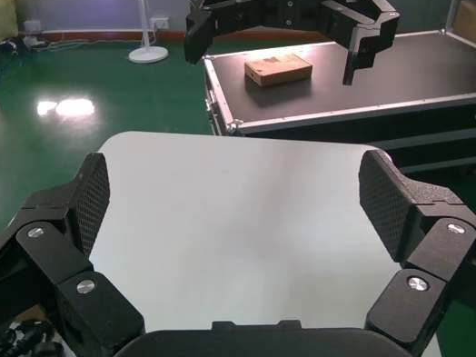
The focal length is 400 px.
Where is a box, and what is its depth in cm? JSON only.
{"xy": [278, 70], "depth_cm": 152.8}
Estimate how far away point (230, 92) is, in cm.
147.1
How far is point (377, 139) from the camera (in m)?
1.422
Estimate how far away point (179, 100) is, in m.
2.843
